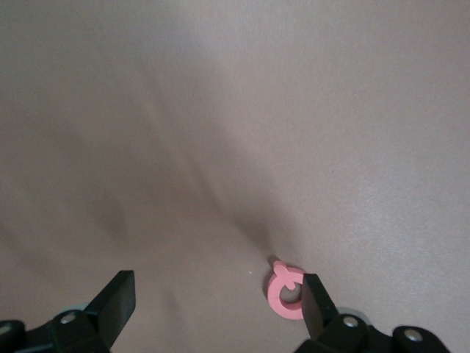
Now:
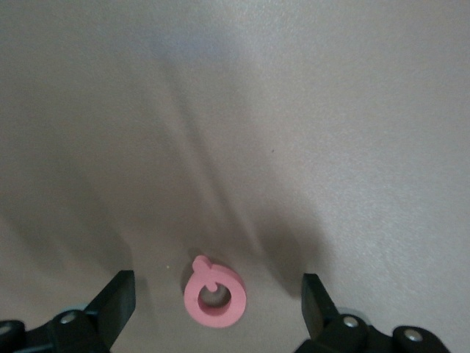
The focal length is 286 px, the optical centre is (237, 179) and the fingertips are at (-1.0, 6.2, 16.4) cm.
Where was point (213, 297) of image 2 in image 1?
[290, 294]
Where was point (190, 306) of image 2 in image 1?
[273, 303]
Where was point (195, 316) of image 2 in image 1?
[278, 311]
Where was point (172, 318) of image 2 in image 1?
[256, 314]
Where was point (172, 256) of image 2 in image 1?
[253, 263]
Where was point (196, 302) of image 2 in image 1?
[278, 299]
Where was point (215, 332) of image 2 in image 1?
[294, 324]
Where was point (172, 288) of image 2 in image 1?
[254, 290]
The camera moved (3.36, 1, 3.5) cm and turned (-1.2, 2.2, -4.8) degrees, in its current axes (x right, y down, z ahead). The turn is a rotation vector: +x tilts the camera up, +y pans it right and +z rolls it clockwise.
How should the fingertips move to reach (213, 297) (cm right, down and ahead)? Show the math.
Match in image 1: (290, 294)
Lens distortion: small
Without the rotation = (290, 294) rotated by (1.2, -2.2, 4.8) degrees = (269, 290)
Shift in x = 269 − 213 = 56 px
Pixels from centre = 269 − 237 = 32 px
Depth = (focal length × move right − pixels from centre × move ahead) / shift = (286 × 3.36 − 32 × 3.5) / 56 = (960.96 − 112) / 56 = 848.96 / 56 = 15.2 cm
Right of the camera = (x − centre x) × depth / focal length = (213 − 237) × 15.2 / 286 = -1.3 cm
Down from the camera = (y − centre y) × depth / focal length = (297 − 179) × 15.2 / 286 = 6.3 cm
Offset = (right, down, depth) − fingertips = (-1.3, 6.3, 15.2) − (-1.0, 6.2, 16.4) = (-0.3, 0.1, -1.2) cm
Would the fingertips close on that exact spot? yes
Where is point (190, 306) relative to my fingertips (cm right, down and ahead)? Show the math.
Match in image 1: (273, 303)
Lens distortion: small
Without the rotation = (273, 303) rotated by (1.2, -2.2, 4.8) degrees = (252, 298)
Shift in x = 252 − 190 = 62 px
Pixels from centre = 252 − 237 = 15 px
Depth = (focal length × move right − pixels from centre × move ahead) / shift = (286 × 3.36 − 15 × 3.5) / 62 = (960.96 − 52.5) / 62 = 908.46 / 62 = 14.7 cm
Right of the camera = (x − centre x) × depth / focal length = (190 − 237) × 14.7 / 286 = -2.4 cm
Down from the camera = (y − centre y) × depth / focal length = (306 − 179) × 14.7 / 286 = 6.5 cm
Offset = (right, down, depth) − fingertips = (-2.4, 6.5, 14.7) − (-1.0, 6.2, 16.4) = (-1.4, 0.3, -1.7) cm
Would the fingertips close on that exact spot? yes
